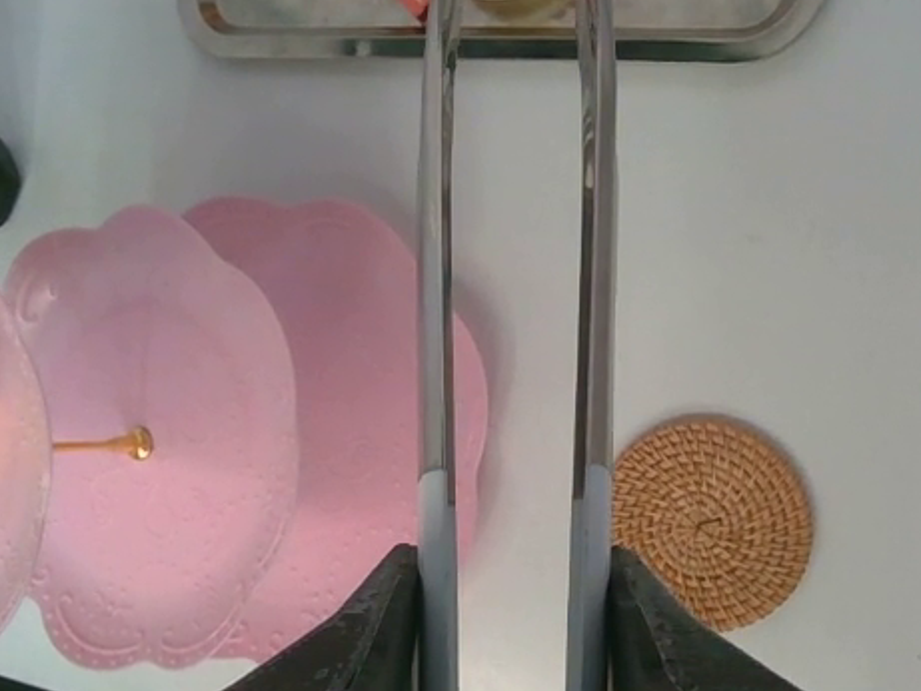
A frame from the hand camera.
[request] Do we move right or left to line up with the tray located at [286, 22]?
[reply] Left
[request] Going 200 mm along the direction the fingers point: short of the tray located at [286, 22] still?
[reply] Yes
